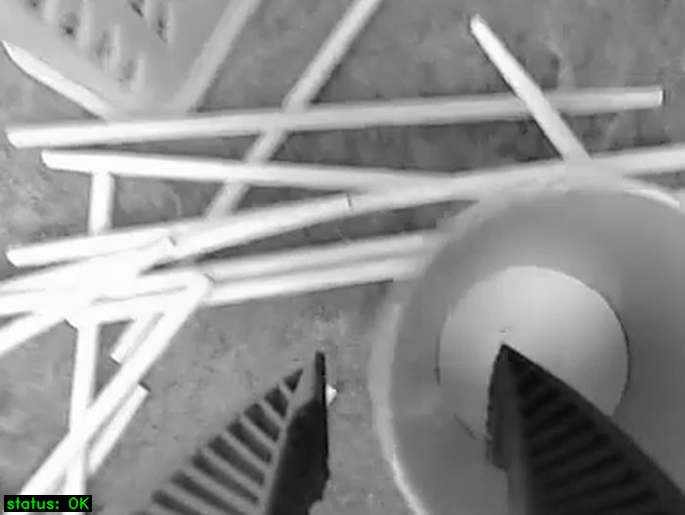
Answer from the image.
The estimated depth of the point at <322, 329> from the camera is 237 mm.
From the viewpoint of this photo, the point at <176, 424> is 243 mm away.
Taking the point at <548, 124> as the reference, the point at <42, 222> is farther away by 37 mm.
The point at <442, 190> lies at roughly 219 mm from the camera.
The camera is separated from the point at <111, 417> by 243 mm.
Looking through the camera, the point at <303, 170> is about 235 mm away.
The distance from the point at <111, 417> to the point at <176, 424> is 19 mm.
